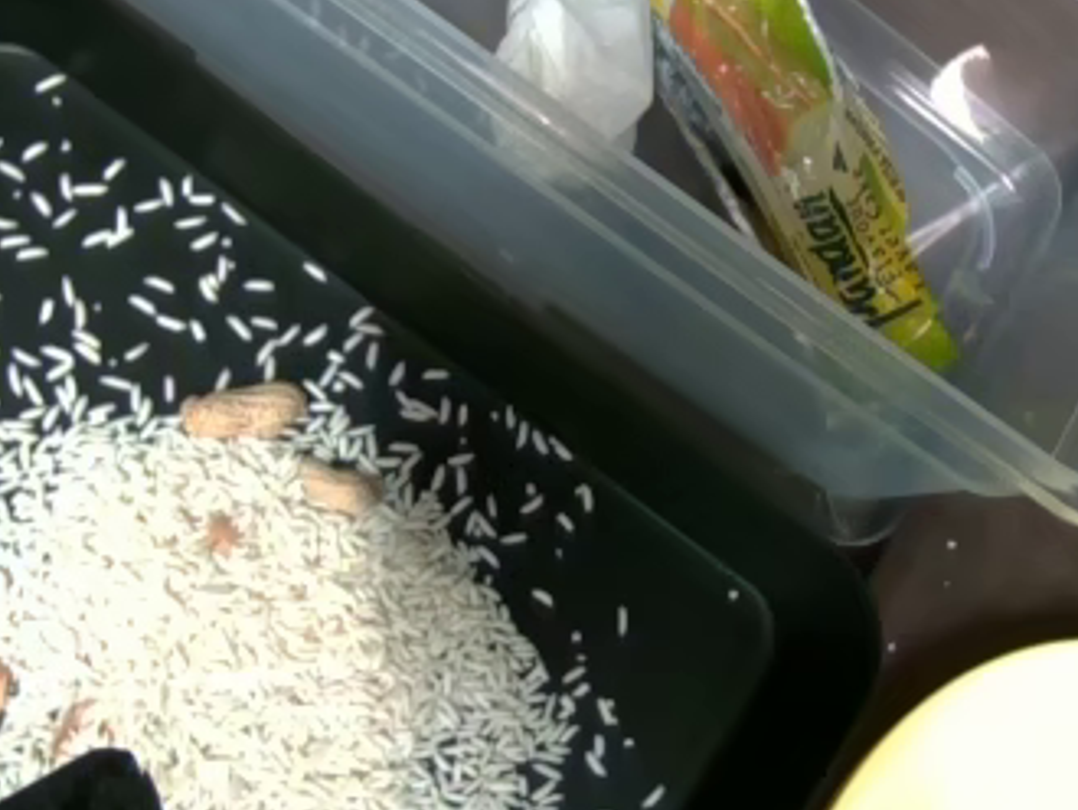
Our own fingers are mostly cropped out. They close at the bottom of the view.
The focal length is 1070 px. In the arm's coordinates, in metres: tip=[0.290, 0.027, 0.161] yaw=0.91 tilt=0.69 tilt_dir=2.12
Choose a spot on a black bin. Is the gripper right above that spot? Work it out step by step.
Black bin: pixel (697, 785)
Spot straight below the gripper: (418, 688)
Offset right in the image ≈ 0.070 m
Offset up in the image ≈ -0.024 m
Image right, in the arm's axes = (cos(yaw), sin(yaw)) = (cos(0.91), sin(0.91)) = (0.614, 0.790)
Image up, in the arm's axes = (-sin(yaw), cos(yaw)) = (-0.790, 0.614)
Move = offset right × image right + offset up × image up = 0.070 × (0.614, 0.790) + (-0.024) × (-0.790, 0.614) = (0.062, 0.041) m
Goal = tip + move = (0.290, 0.027) + (0.062, 0.041) = (0.352, 0.068) m
Distance to move = √(0.062² + 0.041²) = 0.074 m
Lined up (within 0.02 m)? 0.074 ≥ 0.02, so no
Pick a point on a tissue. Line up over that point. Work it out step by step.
Tissue: pixel (550, 1)
Spot straight below the gripper: (418, 688)
Offset right in the image ≈ 0.021 m
Offset up in the image ≈ 0.162 m
Image right, in the arm's axes = (cos(yaw), sin(yaw)) = (cos(0.91), sin(0.91)) = (0.614, 0.790)
Image up, in the arm's axes = (-sin(yaw), cos(yaw)) = (-0.790, 0.614)
Move = offset right × image right + offset up × image up = 0.021 × (0.614, 0.790) + 0.162 × (-0.790, 0.614) = (-0.115, 0.116) m
Goal = tip + move = (0.290, 0.027) + (-0.115, 0.116) = (0.175, 0.143) m
Distance to move = √((-0.115)² + 0.116²) = 0.163 m
Lined up before moving (within 0.02 m)? 0.163 ≥ 0.02, so no
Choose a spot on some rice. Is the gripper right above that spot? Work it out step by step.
Rice: pixel (194, 622)
Spot straight below the gripper: (418, 688)
Offset right in the image ≈ -0.051 m
Offset up in the image ≈ 0.015 m
Image right, in the arm's axes = (cos(yaw), sin(yaw)) = (cos(0.91), sin(0.91)) = (0.614, 0.790)
Image up, in the arm's axes = (-sin(yaw), cos(yaw)) = (-0.790, 0.614)
Move = offset right × image right + offset up × image up = -0.051 × (0.614, 0.790) + 0.015 × (-0.790, 0.614) = (-0.043, -0.031) m
Goal = tip + move = (0.290, 0.027) + (-0.043, -0.031) = (0.247, -0.004) m
Distance to move = √((-0.043)² + (-0.031)²) = 0.053 m
Lined up (within 0.02 m)? 0.053 ≥ 0.02, so no
